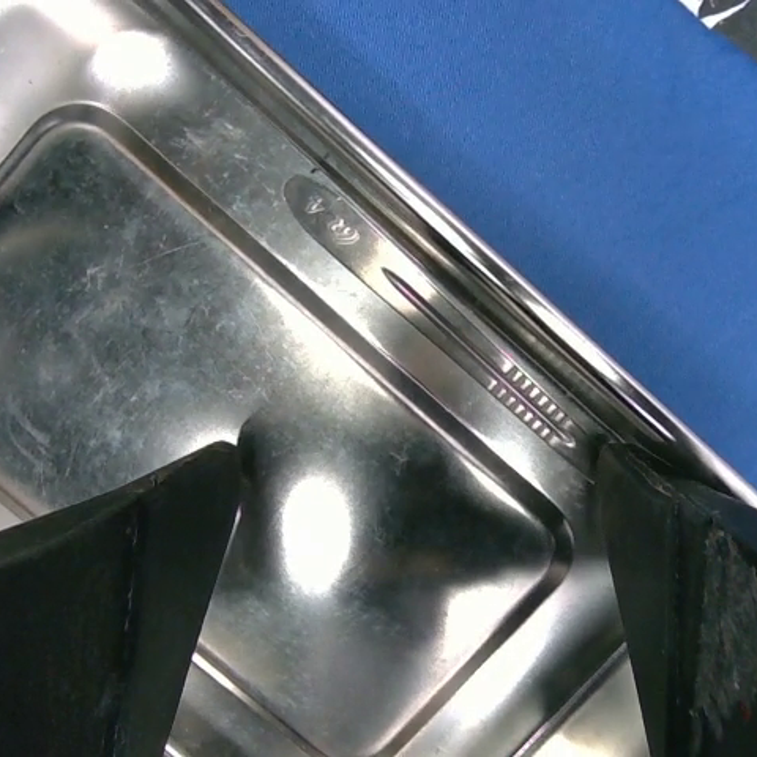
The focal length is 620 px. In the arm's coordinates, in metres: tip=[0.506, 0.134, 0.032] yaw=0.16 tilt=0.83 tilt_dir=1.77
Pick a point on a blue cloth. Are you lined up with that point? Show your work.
Blue cloth: pixel (738, 251)
Where the gripper would land if lowered vertically: (417, 451)
Offset right in the image: about 0.078 m
Offset up in the image: about 0.050 m
Image right, in the arm's axes = (cos(yaw), sin(yaw)) = (cos(0.16), sin(0.16)) = (0.987, 0.159)
Image up, in the arm's axes = (-sin(yaw), cos(yaw)) = (-0.159, 0.987)
Move = offset right * image right + offset up * image up = 0.078 * (0.987, 0.159) + 0.050 * (-0.159, 0.987) = (0.069, 0.062) m
Target = tip + move = (0.506, 0.134) + (0.069, 0.062) = (0.575, 0.196) m
Length of the move = sqrt(0.069^2 + 0.062^2) = 0.093 m
Lined up (within 0.02 m)? 0.093 >= 0.02, so no
